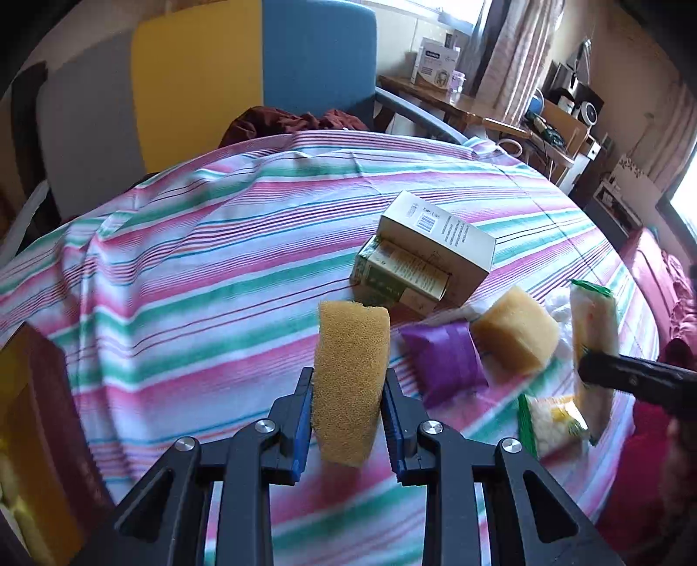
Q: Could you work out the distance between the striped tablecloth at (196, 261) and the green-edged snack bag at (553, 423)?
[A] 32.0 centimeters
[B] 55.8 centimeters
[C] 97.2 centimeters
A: [A]
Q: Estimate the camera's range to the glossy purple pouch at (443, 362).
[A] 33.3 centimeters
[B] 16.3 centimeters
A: [B]
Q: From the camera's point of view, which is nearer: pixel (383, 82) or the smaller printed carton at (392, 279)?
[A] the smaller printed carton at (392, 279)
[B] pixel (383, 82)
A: [A]
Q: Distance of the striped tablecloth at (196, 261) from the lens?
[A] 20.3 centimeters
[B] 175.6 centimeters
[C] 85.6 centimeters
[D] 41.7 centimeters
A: [A]
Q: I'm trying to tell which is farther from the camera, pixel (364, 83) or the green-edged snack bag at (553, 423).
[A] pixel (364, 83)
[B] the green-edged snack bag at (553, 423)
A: [A]
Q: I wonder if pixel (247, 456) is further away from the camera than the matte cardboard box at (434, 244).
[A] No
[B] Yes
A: [A]
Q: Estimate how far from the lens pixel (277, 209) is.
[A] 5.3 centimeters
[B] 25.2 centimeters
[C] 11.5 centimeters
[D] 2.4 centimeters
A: [B]
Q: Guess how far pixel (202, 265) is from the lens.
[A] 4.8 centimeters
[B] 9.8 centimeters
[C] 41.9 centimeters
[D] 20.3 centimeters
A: [D]
